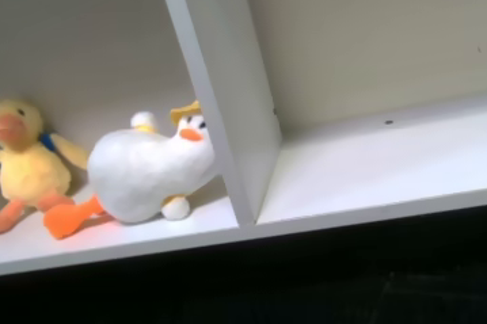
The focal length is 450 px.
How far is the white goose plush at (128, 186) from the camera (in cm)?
36.3
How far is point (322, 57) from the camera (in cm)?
45.0
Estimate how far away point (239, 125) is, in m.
0.325
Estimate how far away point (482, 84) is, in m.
0.455
